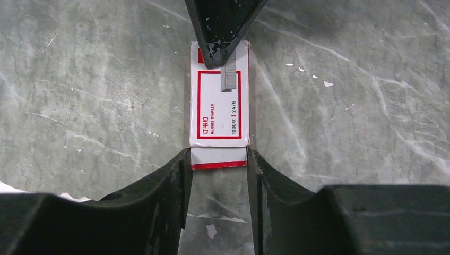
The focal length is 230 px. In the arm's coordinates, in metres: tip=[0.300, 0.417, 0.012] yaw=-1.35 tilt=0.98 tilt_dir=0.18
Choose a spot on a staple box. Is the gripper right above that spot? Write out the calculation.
Staple box: at (218, 113)
Going straight down, the gripper lands at: (220, 155)
Gap right in the image ~ -0.001 m
Gap up in the image ~ 0.026 m
Image right, in the arm's axes = (cos(yaw), sin(yaw)) = (cos(-1.35), sin(-1.35)) = (0.219, -0.976)
Image up, in the arm's axes = (-sin(yaw), cos(yaw)) = (0.976, 0.219)
Move = gap right * image right + gap up * image up = -0.001 * (0.219, -0.976) + 0.026 * (0.976, 0.219) = (0.025, 0.007) m
New position = tip + move = (0.300, 0.417) + (0.025, 0.007) = (0.325, 0.424) m
Length of the move = sqrt(0.025**2 + 0.007**2) = 0.026 m
Lined up (within 0.02 m)? 0.026 >= 0.02, so no
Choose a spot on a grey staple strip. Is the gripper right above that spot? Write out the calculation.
Grey staple strip: at (228, 79)
Going straight down, the gripper lands at: (220, 155)
Gap right in the image ~ 0.004 m
Gap up in the image ~ 0.047 m
Image right, in the arm's axes = (cos(yaw), sin(yaw)) = (cos(-1.35), sin(-1.35)) = (0.219, -0.976)
Image up, in the arm's axes = (-sin(yaw), cos(yaw)) = (0.976, 0.219)
Move = gap right * image right + gap up * image up = 0.004 * (0.219, -0.976) + 0.047 * (0.976, 0.219) = (0.047, 0.006) m
New position = tip + move = (0.300, 0.417) + (0.047, 0.006) = (0.347, 0.423) m
Length of the move = sqrt(0.047**2 + 0.006**2) = 0.047 m
Lined up (within 0.02 m)? 0.047 >= 0.02, so no
